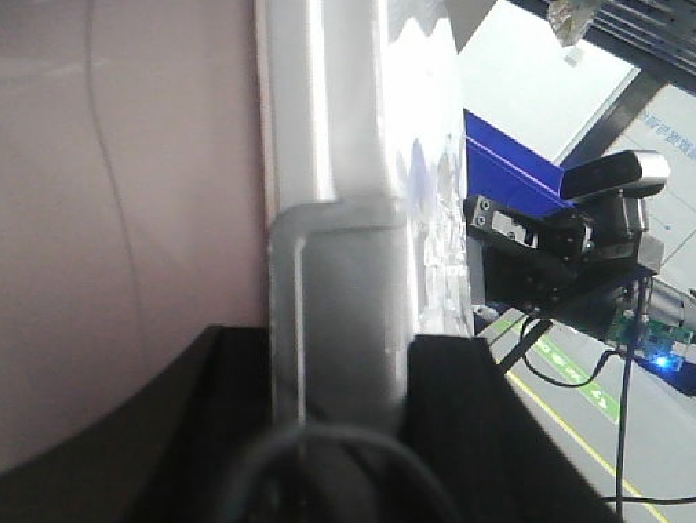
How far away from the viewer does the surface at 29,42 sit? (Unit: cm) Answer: 12.9
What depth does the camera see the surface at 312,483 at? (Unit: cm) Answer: 9.3
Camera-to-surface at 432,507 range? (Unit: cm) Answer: 8.1
